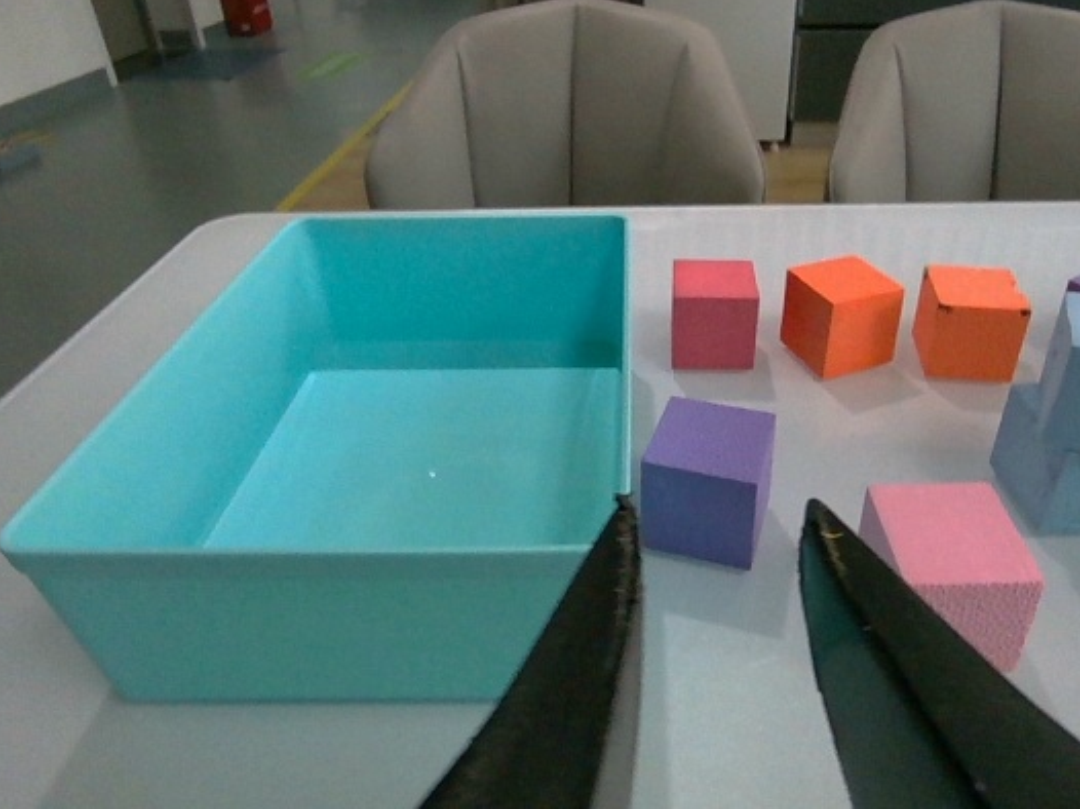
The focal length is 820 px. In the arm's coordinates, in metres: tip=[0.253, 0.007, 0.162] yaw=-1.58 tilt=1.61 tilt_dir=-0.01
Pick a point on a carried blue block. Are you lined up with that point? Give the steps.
Carried blue block: pixel (1068, 491)
Where the gripper would land if it went straight down: below the picture
Error right in the picture ~ 0.231 m
Error up in the picture ~ 0.256 m
Picture right, in the arm's axes = (cos(yaw), sin(yaw)) = (cos(-1.58), sin(-1.58)) = (-0.009, -1.000)
Picture up, in the arm's axes = (-sin(yaw), cos(yaw)) = (1.000, -0.009)
Move = error right * picture right + error up * picture up = 0.231 * (-0.009, -1.000) + 0.256 * (1.000, -0.009) = (0.254, -0.233) m
Goal = tip + move = (0.253, 0.007) + (0.254, -0.233) = (0.507, -0.226) m
Distance to move = sqrt(0.254**2 + (-0.233)**2) = 0.345 m
Lined up (within 0.02 m)? 0.345 >= 0.02, so no
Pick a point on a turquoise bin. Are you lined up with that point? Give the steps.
Turquoise bin: pixel (348, 495)
Where the gripper would land if it went straight down: below the picture
Error right in the picture ~ -0.159 m
Error up in the picture ~ 0.295 m
Picture right, in the arm's axes = (cos(yaw), sin(yaw)) = (cos(-1.58), sin(-1.58)) = (-0.009, -1.000)
Picture up, in the arm's axes = (-sin(yaw), cos(yaw)) = (1.000, -0.009)
Move = error right * picture right + error up * picture up = -0.159 * (-0.009, -1.000) + 0.295 * (1.000, -0.009) = (0.296, 0.156) m
Goal = tip + move = (0.253, 0.007) + (0.296, 0.156) = (0.549, 0.163) m
Distance to move = sqrt(0.296**2 + 0.156**2) = 0.335 m
Lined up (within 0.02 m)? 0.335 >= 0.02, so no
